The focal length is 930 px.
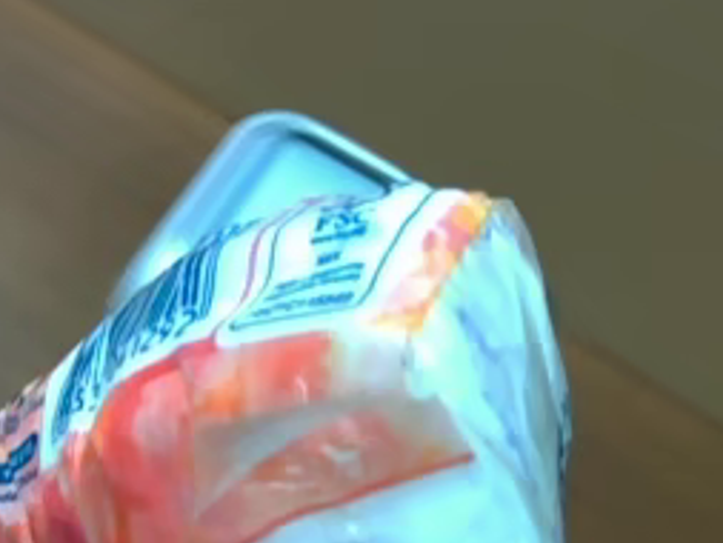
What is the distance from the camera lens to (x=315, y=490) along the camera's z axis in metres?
0.059

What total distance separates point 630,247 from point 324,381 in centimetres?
44.1

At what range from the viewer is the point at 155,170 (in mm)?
487

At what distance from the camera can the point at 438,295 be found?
65 millimetres

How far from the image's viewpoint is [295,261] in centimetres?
7.1

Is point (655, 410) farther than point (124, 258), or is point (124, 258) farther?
point (655, 410)

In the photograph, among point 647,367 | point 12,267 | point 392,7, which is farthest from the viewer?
point 647,367

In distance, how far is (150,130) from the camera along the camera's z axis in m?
0.507

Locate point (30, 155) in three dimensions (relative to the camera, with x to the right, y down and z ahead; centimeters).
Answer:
(-16.5, -5.8, 46.6)

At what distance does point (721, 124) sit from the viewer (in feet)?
1.380

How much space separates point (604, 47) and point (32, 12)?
32.8cm

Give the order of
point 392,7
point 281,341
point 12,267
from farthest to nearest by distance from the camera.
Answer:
point 392,7 > point 12,267 > point 281,341

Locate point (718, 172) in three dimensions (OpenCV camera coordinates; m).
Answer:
(0.167, -0.046, 0.434)

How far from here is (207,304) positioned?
0.072m

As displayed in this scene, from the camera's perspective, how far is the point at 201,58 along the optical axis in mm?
544

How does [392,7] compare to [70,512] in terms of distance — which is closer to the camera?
[70,512]

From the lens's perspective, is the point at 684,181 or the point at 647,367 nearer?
the point at 684,181

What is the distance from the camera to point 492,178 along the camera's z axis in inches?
19.46

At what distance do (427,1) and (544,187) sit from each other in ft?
0.365

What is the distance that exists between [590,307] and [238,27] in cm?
24.9

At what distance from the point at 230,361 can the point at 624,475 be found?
417mm

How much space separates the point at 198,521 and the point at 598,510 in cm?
39.6

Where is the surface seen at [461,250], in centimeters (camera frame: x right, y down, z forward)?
(0.8, -0.2, 7.0)
